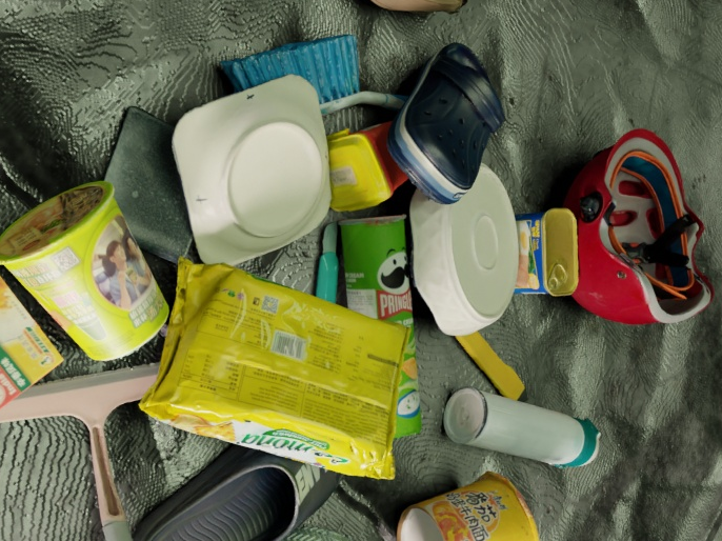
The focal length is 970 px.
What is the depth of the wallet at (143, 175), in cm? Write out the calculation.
Opposite edges: (130, 107), (157, 257)
Physical span across the view ≈ 14.0 cm
Span in the image = sqrt((157 - 130)^2 + (257 - 107)^2) = 152 px
Depth = focal length * physical span / span in the image = 970 * 14.0 / 152 = 89.3 cm
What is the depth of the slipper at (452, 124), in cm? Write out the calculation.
Opposite edges: (483, 67), (414, 185)
Physical span across the view ≈ 13.9 cm
Span in the image = sqrt((483 - 414)^2 + (185 - 67)^2) = 137 px
Depth = focal length * physical span / span in the image = 970 * 13.9 / 137 = 98.4 cm
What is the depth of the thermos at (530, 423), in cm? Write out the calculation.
Opposite edges: (444, 409), (598, 448)
Physical span across the view ≈ 19.2 cm
Span in the image = sqrt((598 - 444)^2 + (448 - 409)^2) = 159 px
Depth = focal length * physical span / span in the image = 970 * 19.2 / 159 = 117.1 cm
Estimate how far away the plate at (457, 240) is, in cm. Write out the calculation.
Opposite edges: (479, 168), (496, 321)
Physical span across the view ≈ 17.1 cm
Span in the image = sqrt((496 - 479)^2 + (321 - 168)^2) = 154 px
Depth = focal length * physical span / span in the image = 970 * 17.1 / 154 = 107.7 cm
